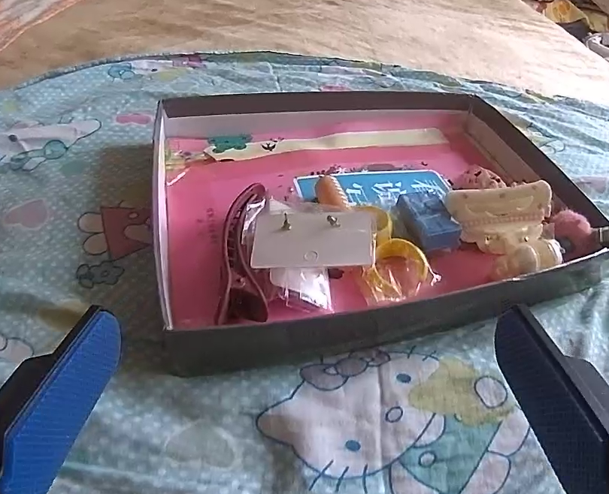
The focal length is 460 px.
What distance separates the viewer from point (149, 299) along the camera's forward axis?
25.1cm

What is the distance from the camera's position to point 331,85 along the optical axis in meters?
0.469

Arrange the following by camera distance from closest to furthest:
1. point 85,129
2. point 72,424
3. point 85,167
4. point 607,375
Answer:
1. point 72,424
2. point 607,375
3. point 85,167
4. point 85,129

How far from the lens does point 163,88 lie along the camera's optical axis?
1.399 feet

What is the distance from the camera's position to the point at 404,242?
280 mm

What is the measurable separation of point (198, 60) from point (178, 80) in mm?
56

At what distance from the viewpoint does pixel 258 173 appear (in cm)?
34.4

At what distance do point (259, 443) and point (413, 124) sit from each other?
323mm

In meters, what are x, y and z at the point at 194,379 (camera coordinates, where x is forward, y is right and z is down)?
(0.216, -0.053, 0.066)

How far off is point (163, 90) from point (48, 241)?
217 millimetres

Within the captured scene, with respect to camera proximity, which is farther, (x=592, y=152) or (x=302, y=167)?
(x=592, y=152)

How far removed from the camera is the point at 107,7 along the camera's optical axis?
25.38 inches

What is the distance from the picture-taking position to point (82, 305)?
231 millimetres

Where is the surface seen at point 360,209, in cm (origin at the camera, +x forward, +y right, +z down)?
(30.4, 3.7, -2.5)

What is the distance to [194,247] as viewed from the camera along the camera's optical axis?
282mm

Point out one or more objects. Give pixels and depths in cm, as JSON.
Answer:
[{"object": "small blue box", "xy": [428, 218], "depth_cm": 28.7}, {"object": "shallow dark cardboard tray", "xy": [380, 323], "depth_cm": 22.5}]

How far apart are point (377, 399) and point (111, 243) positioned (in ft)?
0.604

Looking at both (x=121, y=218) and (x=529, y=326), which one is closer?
(x=529, y=326)
